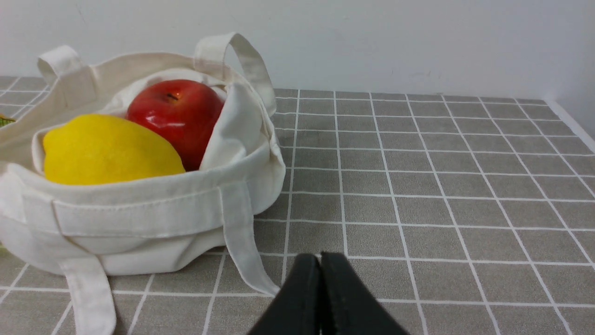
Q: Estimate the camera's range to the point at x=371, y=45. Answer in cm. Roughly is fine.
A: 54
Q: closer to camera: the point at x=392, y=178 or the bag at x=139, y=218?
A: bag at x=139, y=218
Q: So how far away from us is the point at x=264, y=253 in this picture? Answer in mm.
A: 336
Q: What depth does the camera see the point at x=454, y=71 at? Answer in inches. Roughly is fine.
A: 22
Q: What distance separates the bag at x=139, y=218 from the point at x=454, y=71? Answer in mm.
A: 457
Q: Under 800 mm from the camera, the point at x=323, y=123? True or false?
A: True.
